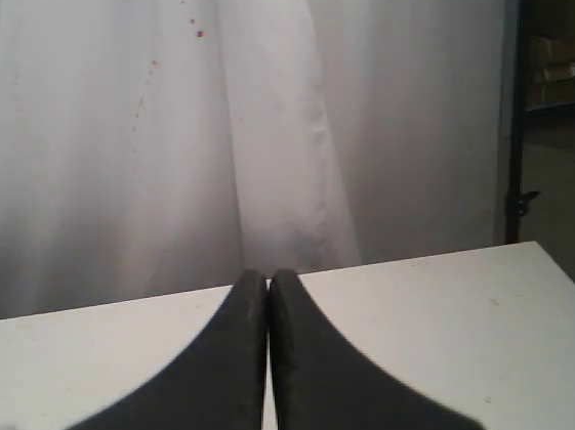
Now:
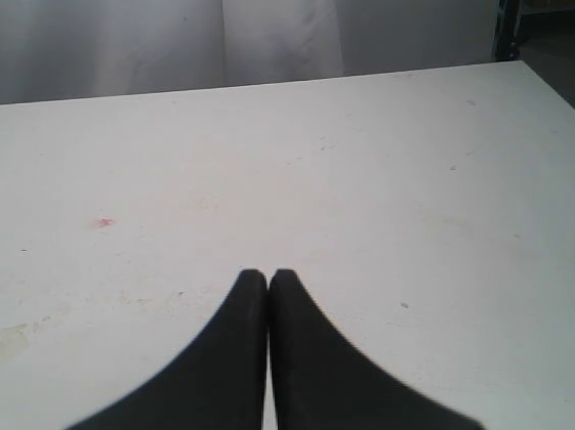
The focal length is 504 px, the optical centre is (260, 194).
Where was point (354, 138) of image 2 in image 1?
[388, 362]
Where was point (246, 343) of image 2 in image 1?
on the gripper
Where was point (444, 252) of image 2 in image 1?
out of view
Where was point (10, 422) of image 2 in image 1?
out of view
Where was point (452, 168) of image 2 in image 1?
[495, 407]
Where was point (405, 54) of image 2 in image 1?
[421, 229]
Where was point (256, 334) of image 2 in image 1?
on the gripper
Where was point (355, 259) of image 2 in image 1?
out of view
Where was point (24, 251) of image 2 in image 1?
out of view
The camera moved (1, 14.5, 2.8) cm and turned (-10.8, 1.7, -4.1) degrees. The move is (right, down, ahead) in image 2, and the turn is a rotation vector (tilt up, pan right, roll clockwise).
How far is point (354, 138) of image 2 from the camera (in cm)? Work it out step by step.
Same point in image 1: (388, 362)
Lens distortion: small
Without the rotation = (388, 362) rotated by (10.8, -1.7, 4.1) degrees = (359, 269)
Shift in y = 269 - 138 = 131 px
Pixels from centre = 269 - 194 = 75 px
Depth = (focal length × move down - pixels from centre × move ahead) / shift = (504 × 14.5 - 75 × 2.8) / 131 = (7308 - 210) / 131 = 7098 / 131 = 54.2 cm
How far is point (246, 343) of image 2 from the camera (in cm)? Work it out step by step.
Same point in image 1: it moves with the camera, so can't triangulate
Depth by eye ≈ 8.3 cm
